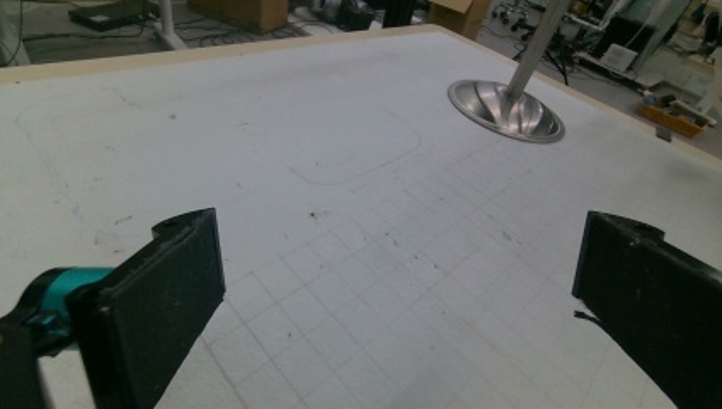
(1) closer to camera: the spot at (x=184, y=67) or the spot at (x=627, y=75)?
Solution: the spot at (x=184, y=67)
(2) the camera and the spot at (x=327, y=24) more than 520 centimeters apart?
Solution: no
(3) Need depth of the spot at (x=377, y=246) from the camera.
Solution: 24.6 centimeters
